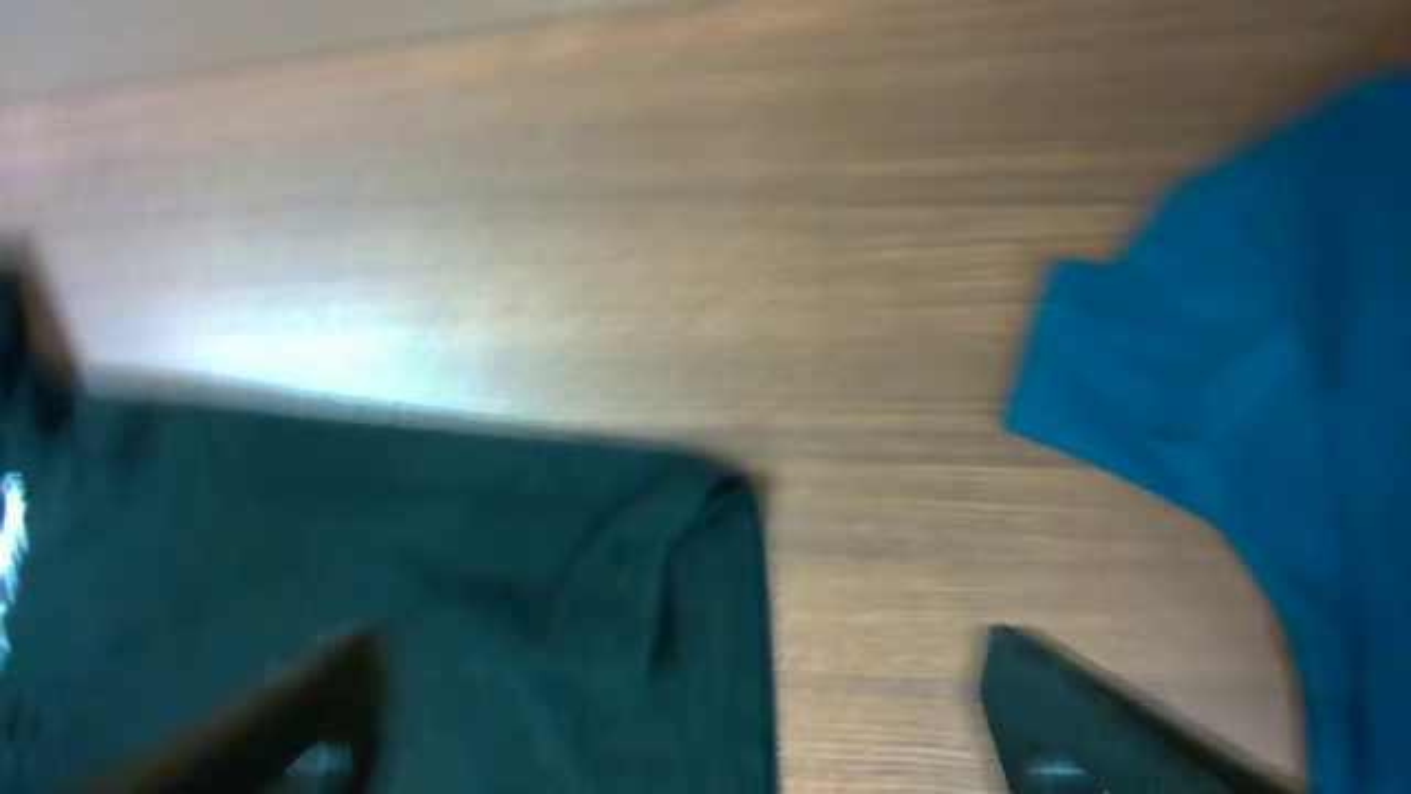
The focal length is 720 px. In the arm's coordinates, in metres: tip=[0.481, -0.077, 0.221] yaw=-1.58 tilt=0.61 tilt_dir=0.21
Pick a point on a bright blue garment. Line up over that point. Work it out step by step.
Bright blue garment: at (1218, 367)
Where the gripper would land: (779, 558)
Gap right in the picture ≈ 0.180 m
Gap up in the picture ≈ 0.079 m
Picture right, in the arm's axes = (cos(yaw), sin(yaw)) = (cos(-1.58), sin(-1.58)) = (-0.009, -1.000)
Picture up, in the arm's axes = (-sin(yaw), cos(yaw)) = (1.000, -0.009)
Move = gap right * picture right + gap up * picture up = 0.180 * (-0.009, -1.000) + 0.079 * (1.000, -0.009) = (0.077, -0.181) m
Target = tip + move = (0.481, -0.077) + (0.077, -0.181) = (0.558, -0.258) m
Length of the move = sqrt(0.077^2 + (-0.181)^2) = 0.197 m
Already lined up (within 0.02 m)? 0.197 >= 0.02, so no
